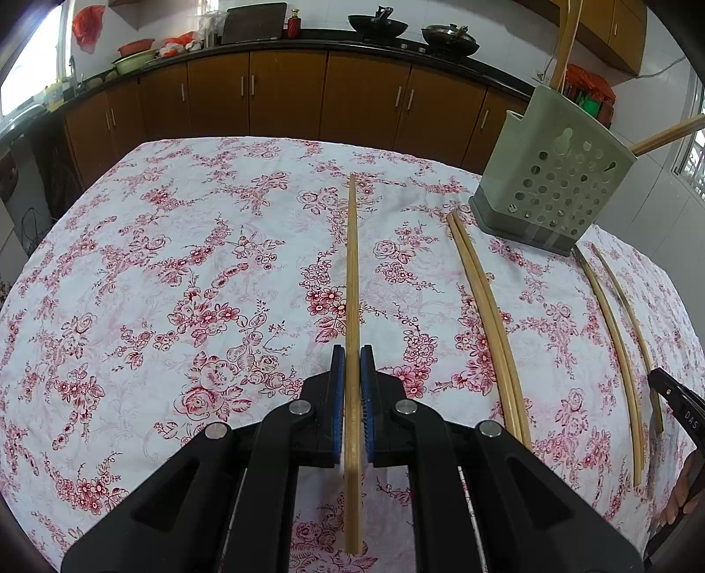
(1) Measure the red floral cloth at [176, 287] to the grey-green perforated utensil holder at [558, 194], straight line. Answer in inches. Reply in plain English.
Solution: I'd say 11.6 inches.
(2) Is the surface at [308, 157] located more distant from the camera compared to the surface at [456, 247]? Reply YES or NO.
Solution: YES
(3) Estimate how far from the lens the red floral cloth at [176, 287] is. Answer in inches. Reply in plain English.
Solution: Depth: 5.5 inches.
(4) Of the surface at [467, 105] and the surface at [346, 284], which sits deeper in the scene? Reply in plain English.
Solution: It's the surface at [467, 105].
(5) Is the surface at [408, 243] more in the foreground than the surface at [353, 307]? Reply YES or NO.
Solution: NO
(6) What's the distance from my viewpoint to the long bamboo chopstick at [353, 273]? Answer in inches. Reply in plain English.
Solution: Its depth is about 6.3 inches.
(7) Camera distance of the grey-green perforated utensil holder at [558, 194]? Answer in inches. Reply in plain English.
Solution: It's about 6.9 inches away.
